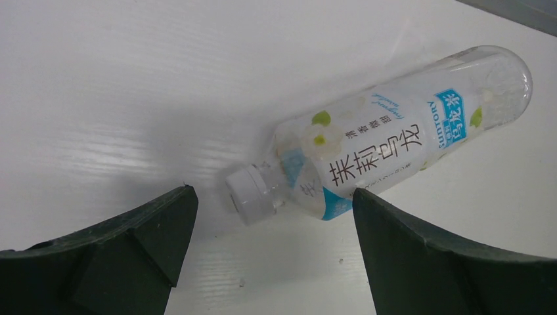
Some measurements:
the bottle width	6 centimeters
